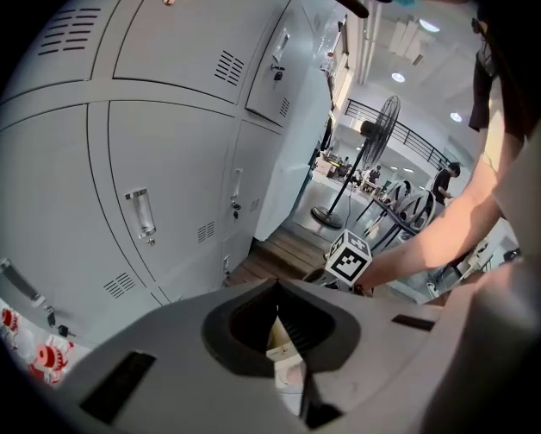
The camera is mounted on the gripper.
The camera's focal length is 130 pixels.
Of point 262,227 and point 211,119, the shallower in depth is point 211,119.
Of point 228,163 and point 279,261, the shallower in depth is point 228,163.
Of point 170,267 and point 176,203, the shallower in depth is point 176,203.
